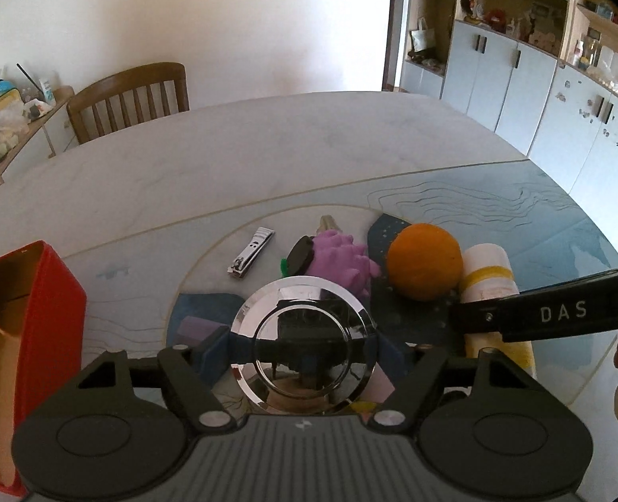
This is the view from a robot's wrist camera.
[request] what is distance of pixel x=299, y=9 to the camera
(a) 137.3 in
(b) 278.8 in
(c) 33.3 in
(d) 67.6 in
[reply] c
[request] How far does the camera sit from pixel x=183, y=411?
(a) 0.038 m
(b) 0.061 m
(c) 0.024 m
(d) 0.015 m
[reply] b
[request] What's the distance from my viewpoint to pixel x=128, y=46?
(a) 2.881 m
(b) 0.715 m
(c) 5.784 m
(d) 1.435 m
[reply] b
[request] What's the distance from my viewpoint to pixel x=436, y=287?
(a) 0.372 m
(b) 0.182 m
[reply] b
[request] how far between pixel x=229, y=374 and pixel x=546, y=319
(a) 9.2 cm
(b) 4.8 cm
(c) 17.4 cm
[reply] c
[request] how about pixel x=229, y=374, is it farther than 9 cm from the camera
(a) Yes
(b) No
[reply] a
